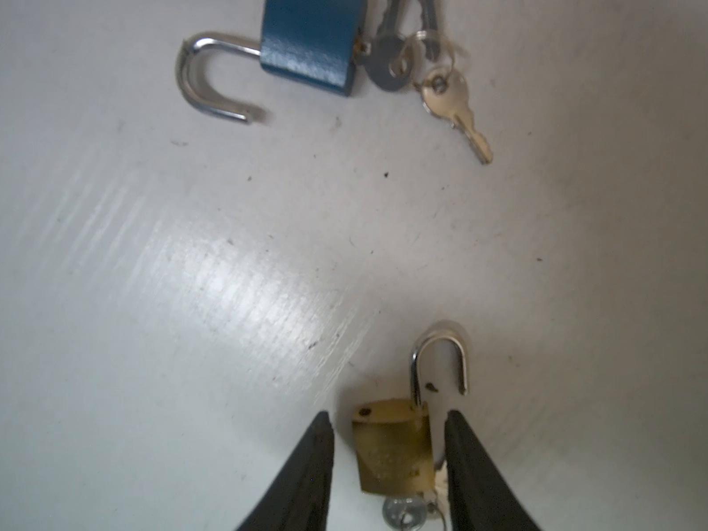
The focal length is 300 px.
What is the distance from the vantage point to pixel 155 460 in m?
0.114

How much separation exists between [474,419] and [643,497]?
69 mm

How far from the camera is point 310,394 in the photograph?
0.105 metres

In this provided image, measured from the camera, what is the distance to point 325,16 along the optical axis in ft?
0.254

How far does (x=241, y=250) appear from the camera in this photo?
0.099m

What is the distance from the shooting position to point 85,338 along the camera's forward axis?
0.358ft

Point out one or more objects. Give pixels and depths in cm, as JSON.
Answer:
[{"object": "open steel shackle", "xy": [439, 356], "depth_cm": 9.8}, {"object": "small brass padlock", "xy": [391, 452], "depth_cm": 9.2}, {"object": "silver key", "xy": [403, 513], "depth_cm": 10.4}]

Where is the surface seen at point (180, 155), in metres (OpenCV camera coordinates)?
(-0.052, -0.031, 0.097)

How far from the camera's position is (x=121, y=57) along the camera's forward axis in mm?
95

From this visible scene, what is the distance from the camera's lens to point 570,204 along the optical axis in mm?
86

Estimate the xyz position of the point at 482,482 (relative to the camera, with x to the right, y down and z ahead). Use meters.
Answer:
(0.029, 0.045, 0.063)

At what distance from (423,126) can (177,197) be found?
0.258ft

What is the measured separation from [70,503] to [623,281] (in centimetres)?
20.2

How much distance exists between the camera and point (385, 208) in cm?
9.3

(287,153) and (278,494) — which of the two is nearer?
(278,494)

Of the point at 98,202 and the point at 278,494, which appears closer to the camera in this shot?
the point at 278,494

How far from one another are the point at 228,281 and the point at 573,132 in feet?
0.383
